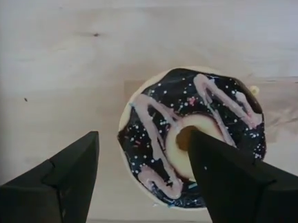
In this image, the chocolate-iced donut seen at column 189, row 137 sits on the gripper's right.
